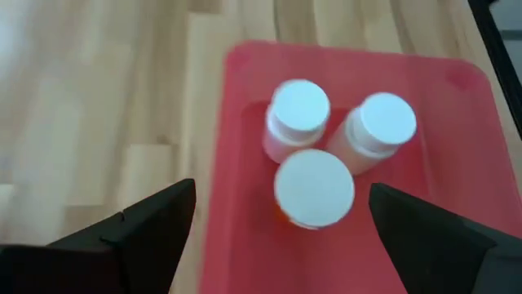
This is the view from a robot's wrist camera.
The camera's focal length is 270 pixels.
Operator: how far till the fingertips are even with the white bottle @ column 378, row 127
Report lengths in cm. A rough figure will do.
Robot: About 7 centimetres
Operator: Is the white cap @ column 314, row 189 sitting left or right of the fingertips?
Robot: Right
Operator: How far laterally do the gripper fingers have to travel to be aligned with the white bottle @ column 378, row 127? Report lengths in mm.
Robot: Right: 63 millimetres
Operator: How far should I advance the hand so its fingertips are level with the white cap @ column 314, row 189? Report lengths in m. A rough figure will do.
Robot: About 0.04 metres
